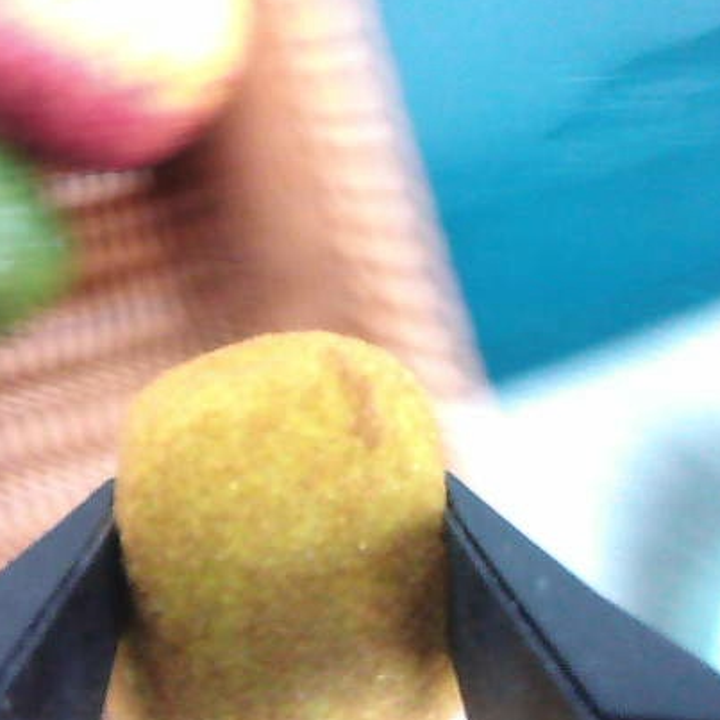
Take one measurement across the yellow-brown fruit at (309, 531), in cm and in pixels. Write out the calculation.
True size ≈ 4.1 cm
Opposite edges: (120, 531), (442, 531)
Apparent size = 442 - 120 = 322 px
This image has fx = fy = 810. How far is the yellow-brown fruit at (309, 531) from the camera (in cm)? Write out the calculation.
Distance = focal length × true size / apparent size = 810 × 4.1 / 322 = 10.3 cm
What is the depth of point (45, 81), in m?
0.185
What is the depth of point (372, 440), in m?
0.103
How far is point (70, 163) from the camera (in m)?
0.201
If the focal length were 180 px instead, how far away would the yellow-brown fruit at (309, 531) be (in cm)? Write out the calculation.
Distance = focal length × true size / apparent size = 180 × 4.1 / 322 = 2.3 cm
